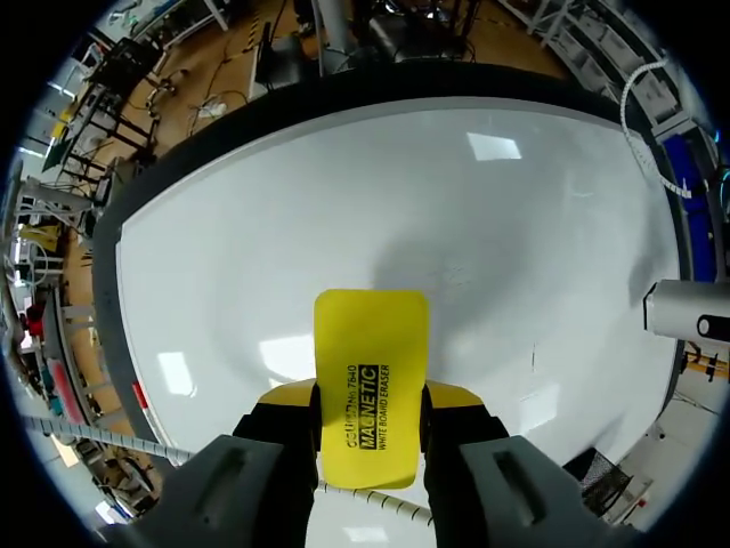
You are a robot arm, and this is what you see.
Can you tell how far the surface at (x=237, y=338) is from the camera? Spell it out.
One hundred seventy-four millimetres

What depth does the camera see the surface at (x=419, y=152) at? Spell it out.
One hundred sixty-eight millimetres

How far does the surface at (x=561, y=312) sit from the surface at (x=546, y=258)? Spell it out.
Fifty millimetres

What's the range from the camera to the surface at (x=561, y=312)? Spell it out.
One hundred sixty-one millimetres

